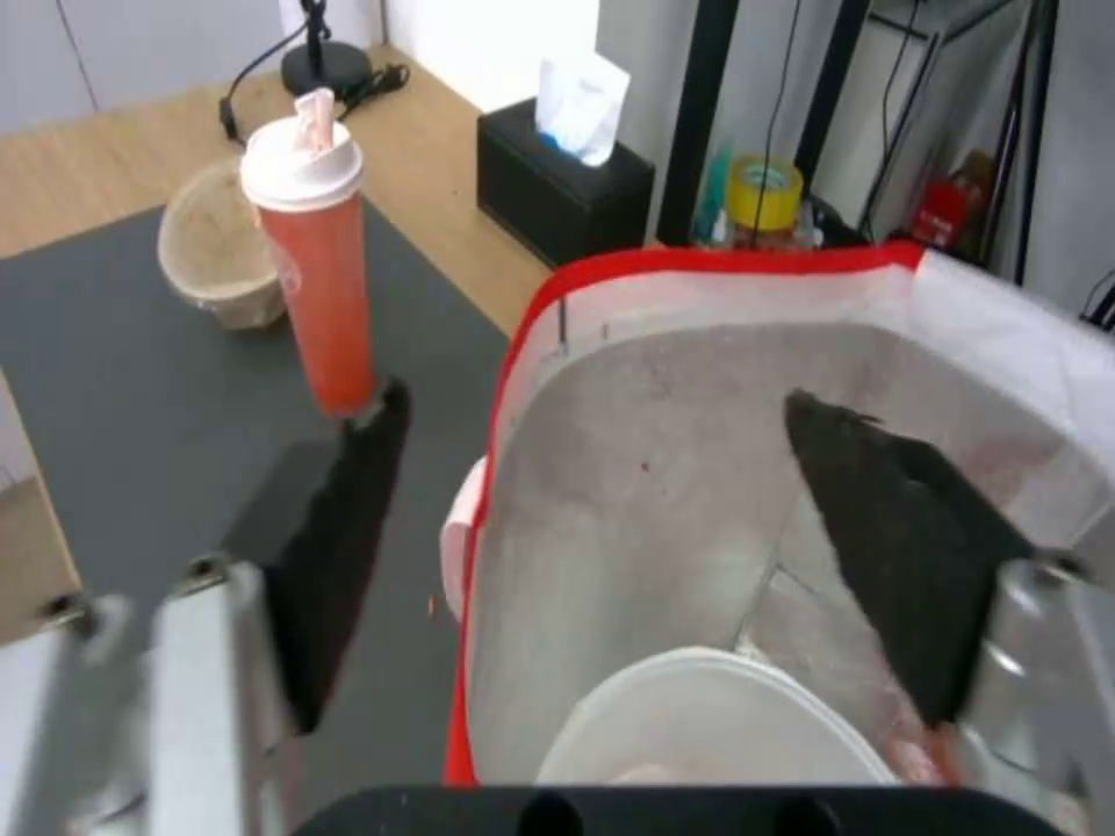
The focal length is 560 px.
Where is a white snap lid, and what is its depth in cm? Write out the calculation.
Location: (288, 175)
Edges: (241, 164), (361, 164)
Size in pixels = 361 - 241 = 120 px
Actual size ≈ 8.6 cm
Depth = focal length × actual size / size in pixels = 560 × 8.6 / 120 = 40.1 cm
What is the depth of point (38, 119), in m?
1.077
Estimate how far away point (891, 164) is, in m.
1.596
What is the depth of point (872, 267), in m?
0.215
